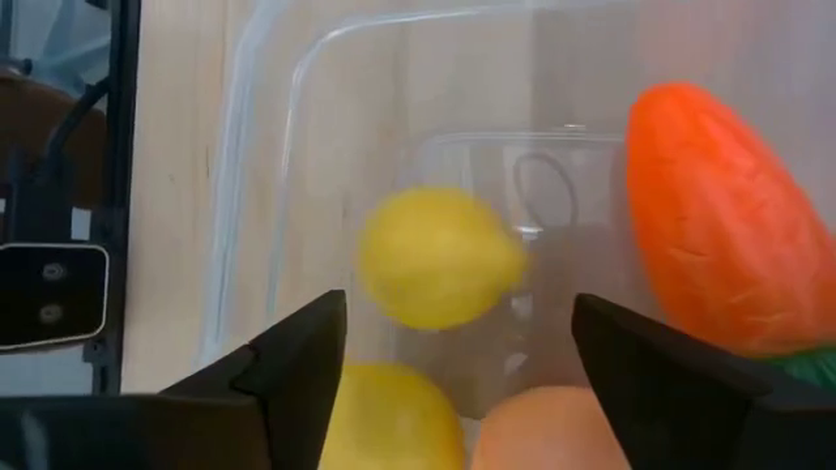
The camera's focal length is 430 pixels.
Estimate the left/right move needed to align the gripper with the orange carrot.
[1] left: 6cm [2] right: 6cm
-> [2] right: 6cm
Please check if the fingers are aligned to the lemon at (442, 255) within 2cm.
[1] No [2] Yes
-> [2] Yes
